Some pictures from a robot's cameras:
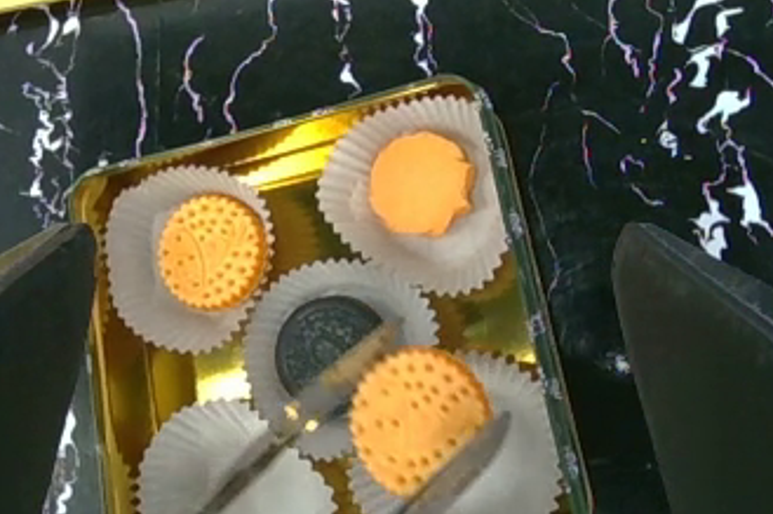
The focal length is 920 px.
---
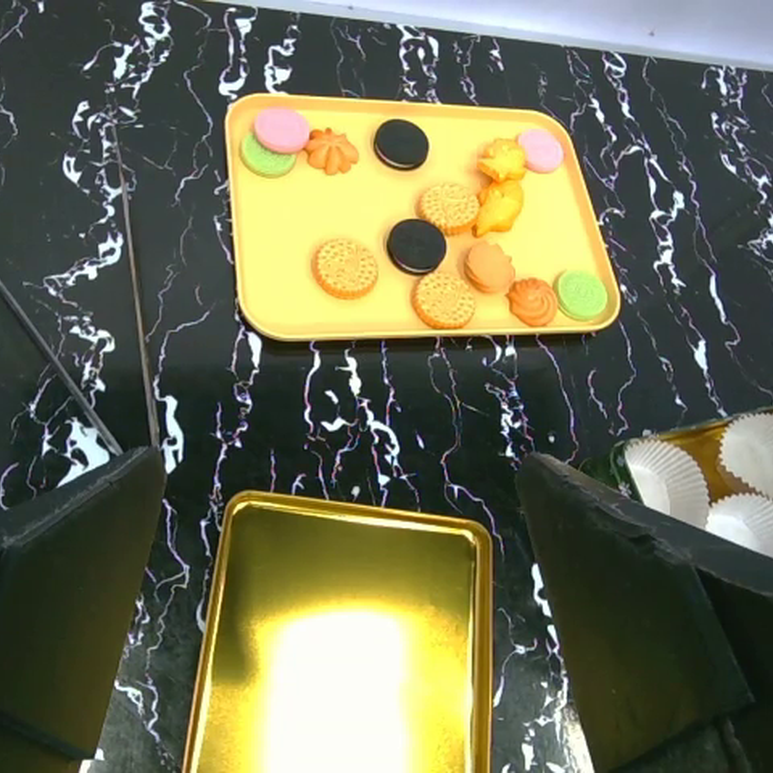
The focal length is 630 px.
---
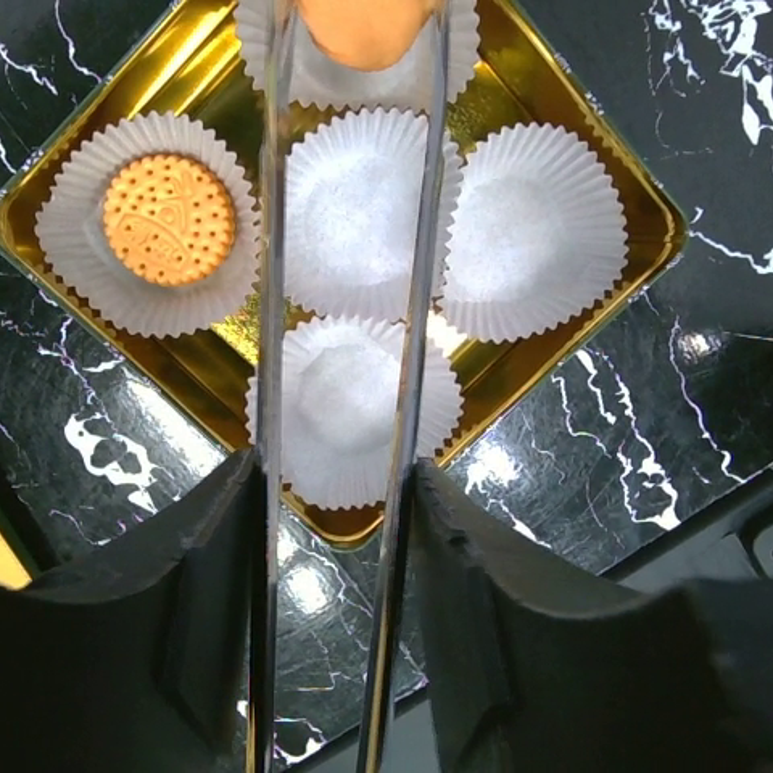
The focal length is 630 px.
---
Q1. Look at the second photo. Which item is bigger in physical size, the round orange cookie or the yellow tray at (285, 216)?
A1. The yellow tray.

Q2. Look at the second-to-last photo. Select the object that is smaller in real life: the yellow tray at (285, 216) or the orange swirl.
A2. The orange swirl.

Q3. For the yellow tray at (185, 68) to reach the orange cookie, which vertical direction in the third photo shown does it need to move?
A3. Down.

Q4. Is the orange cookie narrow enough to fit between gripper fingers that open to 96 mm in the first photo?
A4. Yes.

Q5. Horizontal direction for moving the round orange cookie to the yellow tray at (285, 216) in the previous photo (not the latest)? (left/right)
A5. Left.

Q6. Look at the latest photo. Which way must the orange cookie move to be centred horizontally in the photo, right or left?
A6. Right.

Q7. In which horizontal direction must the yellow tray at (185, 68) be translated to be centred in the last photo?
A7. Right.

